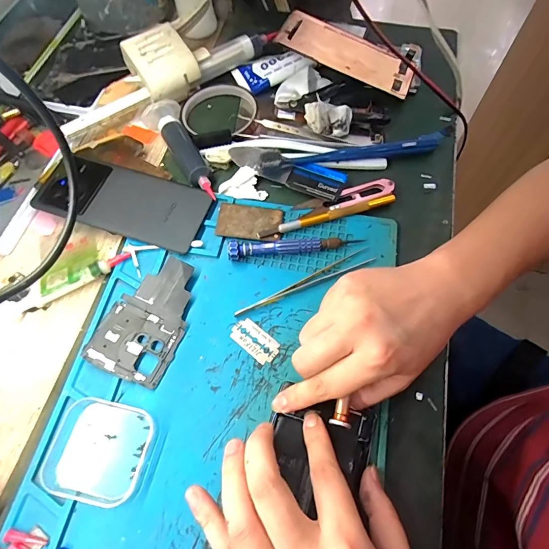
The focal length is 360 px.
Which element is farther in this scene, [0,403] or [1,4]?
[1,4]

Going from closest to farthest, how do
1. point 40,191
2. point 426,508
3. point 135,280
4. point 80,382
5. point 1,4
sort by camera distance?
point 426,508, point 80,382, point 135,280, point 40,191, point 1,4

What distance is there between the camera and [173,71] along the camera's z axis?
0.387 meters

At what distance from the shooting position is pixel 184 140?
0.378m

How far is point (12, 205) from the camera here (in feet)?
1.209

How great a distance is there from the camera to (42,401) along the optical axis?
11.14 inches

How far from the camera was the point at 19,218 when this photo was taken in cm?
36.1

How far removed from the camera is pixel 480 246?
27.9cm

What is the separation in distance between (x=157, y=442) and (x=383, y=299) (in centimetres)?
19.4

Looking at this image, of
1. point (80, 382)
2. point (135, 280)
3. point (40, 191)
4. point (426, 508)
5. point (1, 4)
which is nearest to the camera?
point (426, 508)

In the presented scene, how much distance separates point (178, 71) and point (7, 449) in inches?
14.90

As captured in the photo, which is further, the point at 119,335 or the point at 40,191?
the point at 40,191

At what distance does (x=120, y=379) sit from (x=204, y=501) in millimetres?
117

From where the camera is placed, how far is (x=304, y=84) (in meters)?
0.418

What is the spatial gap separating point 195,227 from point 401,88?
0.285 m

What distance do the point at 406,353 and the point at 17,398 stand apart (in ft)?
0.977

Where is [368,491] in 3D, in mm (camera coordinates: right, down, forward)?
(61, 141, 228)

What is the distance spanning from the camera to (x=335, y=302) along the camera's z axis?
0.250 meters

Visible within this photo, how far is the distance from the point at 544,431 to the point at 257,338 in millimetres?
270

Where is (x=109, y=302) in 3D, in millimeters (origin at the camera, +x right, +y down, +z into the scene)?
(-142, 24, 310)

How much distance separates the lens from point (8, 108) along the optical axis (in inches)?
15.74

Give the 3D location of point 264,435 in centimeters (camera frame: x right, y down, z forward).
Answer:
(-0.6, 10.4, 22.7)

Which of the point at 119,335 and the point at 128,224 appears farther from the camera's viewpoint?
the point at 128,224
